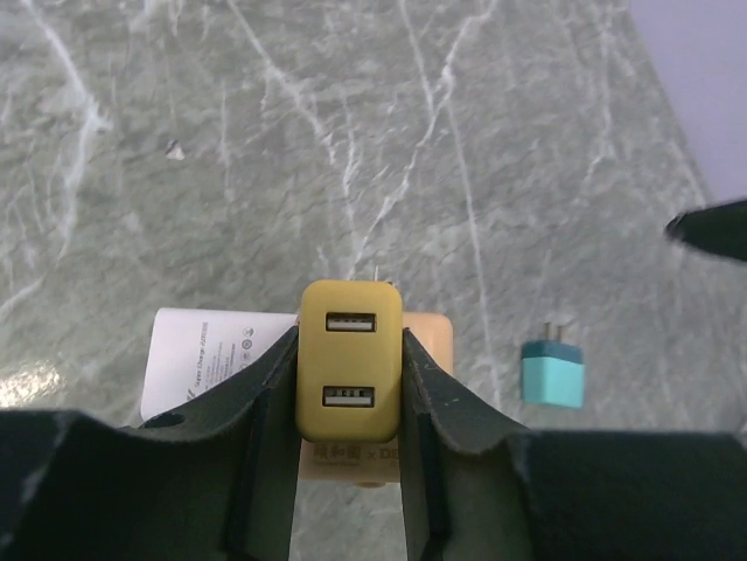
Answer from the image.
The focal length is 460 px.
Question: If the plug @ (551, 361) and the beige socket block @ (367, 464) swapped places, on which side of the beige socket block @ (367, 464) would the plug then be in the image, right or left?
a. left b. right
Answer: a. left

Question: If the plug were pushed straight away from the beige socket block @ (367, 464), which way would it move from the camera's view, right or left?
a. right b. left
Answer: a. right

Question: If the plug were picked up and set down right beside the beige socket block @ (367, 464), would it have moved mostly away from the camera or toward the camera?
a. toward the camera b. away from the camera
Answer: a. toward the camera

